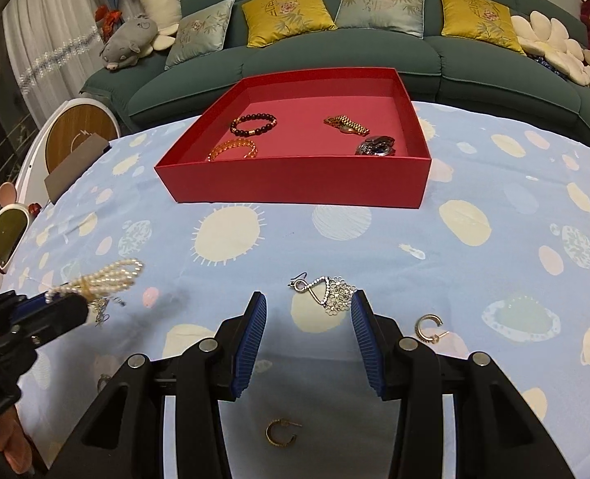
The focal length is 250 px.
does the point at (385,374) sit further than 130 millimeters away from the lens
No
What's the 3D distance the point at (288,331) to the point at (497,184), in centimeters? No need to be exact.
They're about 23 centimeters apart.
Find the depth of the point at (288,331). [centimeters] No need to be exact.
I'd say 15 centimeters.
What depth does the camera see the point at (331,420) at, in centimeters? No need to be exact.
Roughly 11 centimeters from the viewpoint.
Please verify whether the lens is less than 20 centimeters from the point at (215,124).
No
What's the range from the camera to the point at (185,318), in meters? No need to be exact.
The camera is 0.16 meters from the point at (185,318).
